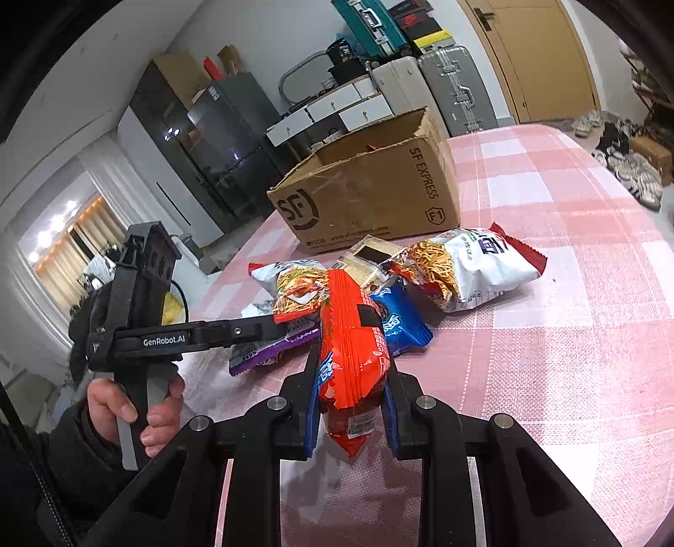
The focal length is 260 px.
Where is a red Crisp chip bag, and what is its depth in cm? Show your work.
Position in the image: (354, 352)
Edges: (321, 362), (389, 365)
Span in the image = sqrt((389 - 321)**2 + (365 - 362)**2) = 68 px
Physical span ~ 2.5 cm
Depth = focal length * physical span / span in the image = 260 * 2.5 / 68 = 9.6 cm
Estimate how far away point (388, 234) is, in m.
0.26
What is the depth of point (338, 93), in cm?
135.7
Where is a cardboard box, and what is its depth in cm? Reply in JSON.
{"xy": [384, 181], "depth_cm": 21.4}
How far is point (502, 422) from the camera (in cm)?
6.3
